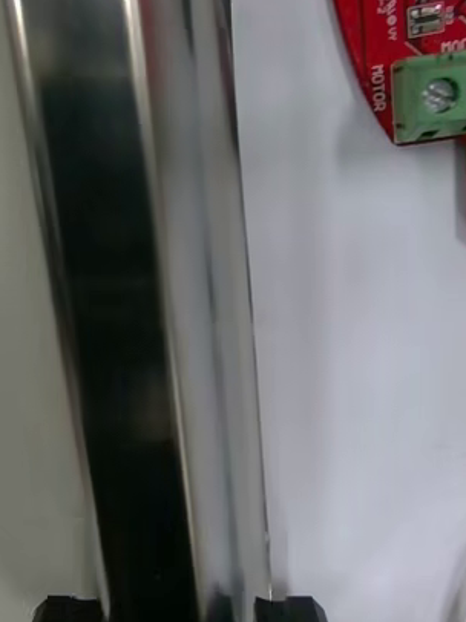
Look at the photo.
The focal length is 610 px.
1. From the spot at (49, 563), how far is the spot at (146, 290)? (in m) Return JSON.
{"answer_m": 0.072}
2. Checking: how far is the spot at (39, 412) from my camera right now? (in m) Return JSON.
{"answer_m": 0.097}
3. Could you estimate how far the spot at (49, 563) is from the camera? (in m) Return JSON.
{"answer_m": 0.106}
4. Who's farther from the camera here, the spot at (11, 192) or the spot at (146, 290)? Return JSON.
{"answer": "spot at (11, 192)"}
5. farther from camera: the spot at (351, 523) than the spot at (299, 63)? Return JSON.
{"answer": true}
